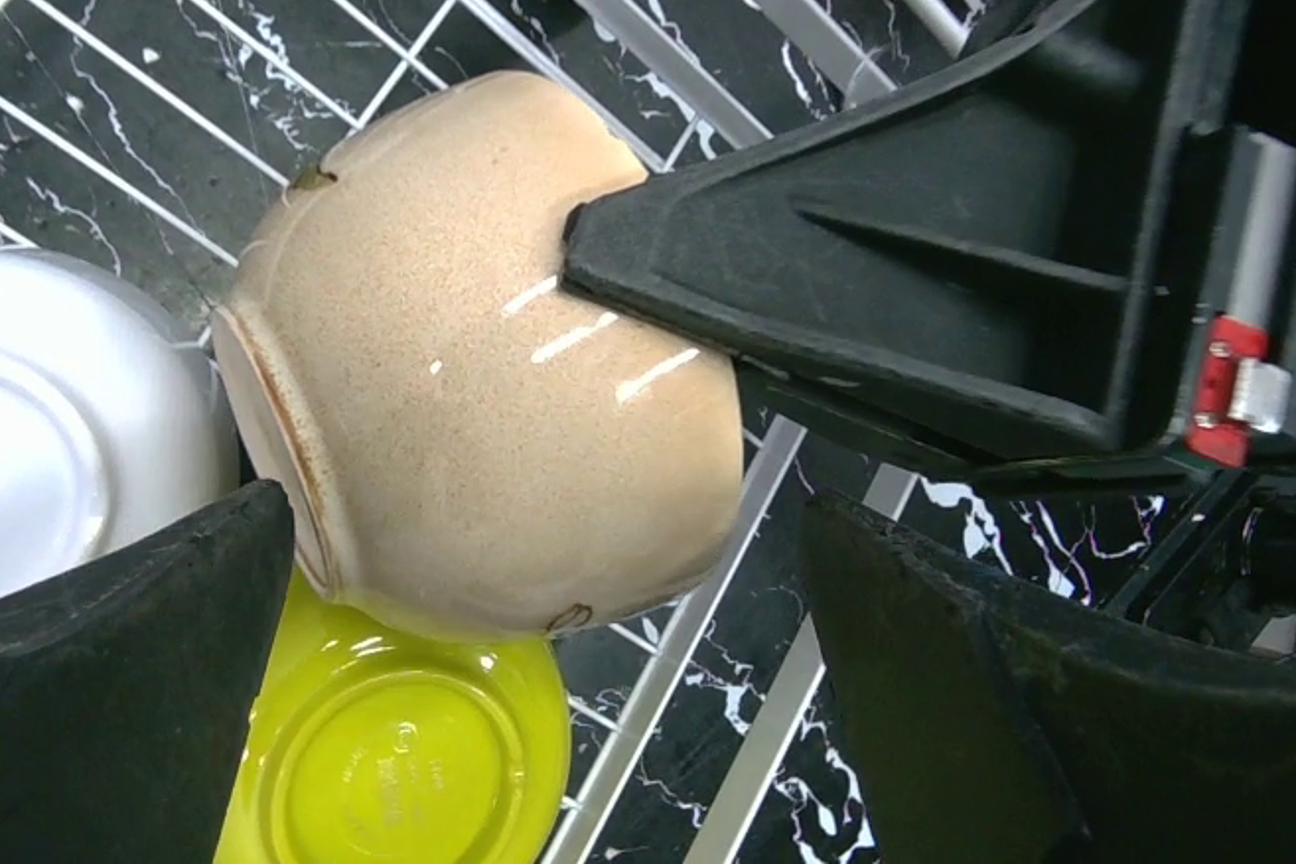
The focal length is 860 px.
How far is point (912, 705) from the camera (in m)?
0.102
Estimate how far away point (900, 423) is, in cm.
14.2
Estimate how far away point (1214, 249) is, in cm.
11.3
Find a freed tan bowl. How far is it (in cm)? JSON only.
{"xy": [494, 431], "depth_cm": 12.6}
